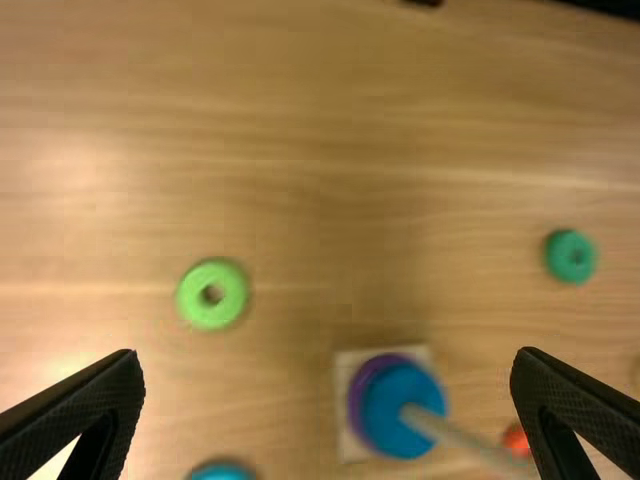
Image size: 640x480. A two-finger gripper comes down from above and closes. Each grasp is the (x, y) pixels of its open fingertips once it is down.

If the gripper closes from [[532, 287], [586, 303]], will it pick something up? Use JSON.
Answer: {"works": false, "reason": "misses"}

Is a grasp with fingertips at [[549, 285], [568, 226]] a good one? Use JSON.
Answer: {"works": true}

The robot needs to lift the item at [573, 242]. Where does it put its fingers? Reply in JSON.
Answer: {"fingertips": [[556, 223], [571, 293]]}

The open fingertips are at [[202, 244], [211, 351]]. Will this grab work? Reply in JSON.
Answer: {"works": true}

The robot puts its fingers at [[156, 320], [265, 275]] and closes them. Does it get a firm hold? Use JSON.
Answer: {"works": true}

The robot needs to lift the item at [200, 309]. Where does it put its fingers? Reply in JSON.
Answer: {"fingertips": [[175, 267], [247, 324]]}

